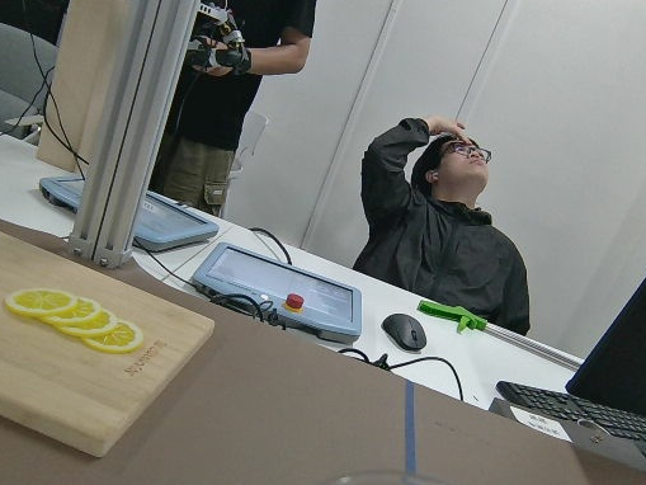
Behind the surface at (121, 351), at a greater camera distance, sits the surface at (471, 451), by nine centimetres.
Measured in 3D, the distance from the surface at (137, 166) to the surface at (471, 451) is forty-seven centimetres.
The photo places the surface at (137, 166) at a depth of sixty-five centimetres.
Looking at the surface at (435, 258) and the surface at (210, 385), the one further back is the surface at (435, 258).
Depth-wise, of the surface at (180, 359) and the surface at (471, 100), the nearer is the surface at (180, 359).
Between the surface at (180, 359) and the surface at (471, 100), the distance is two hundred eighteen centimetres.
